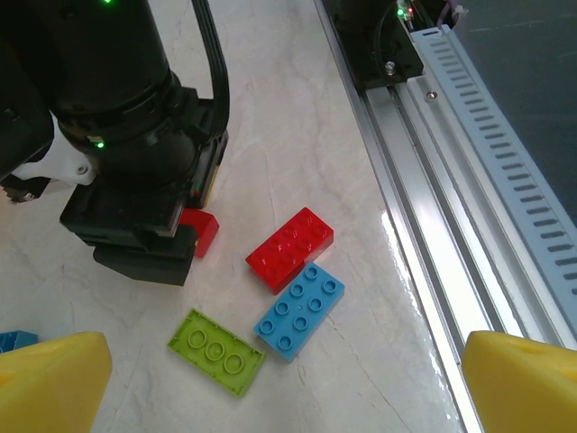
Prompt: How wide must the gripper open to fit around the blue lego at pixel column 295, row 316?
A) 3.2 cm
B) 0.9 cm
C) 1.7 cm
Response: A

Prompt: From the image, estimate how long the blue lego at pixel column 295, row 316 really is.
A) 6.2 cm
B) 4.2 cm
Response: A

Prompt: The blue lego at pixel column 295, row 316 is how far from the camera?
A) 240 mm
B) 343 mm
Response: A

